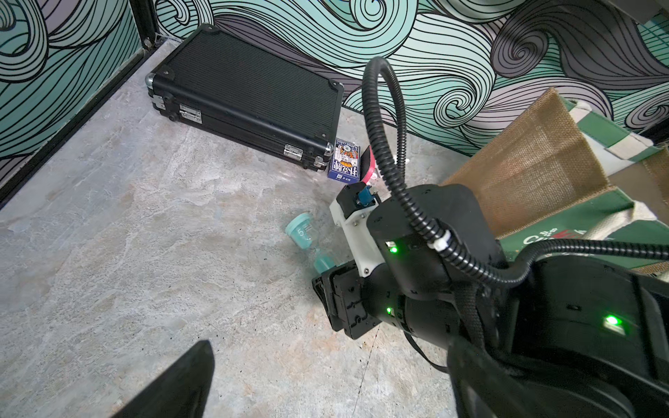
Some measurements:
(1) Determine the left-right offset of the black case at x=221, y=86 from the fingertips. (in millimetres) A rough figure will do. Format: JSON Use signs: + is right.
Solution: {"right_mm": -175}
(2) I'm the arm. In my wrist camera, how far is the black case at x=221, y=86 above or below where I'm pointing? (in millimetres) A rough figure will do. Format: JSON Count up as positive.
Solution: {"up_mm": 89}
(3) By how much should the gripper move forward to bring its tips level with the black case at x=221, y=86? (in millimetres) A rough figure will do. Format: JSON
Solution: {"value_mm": 366}
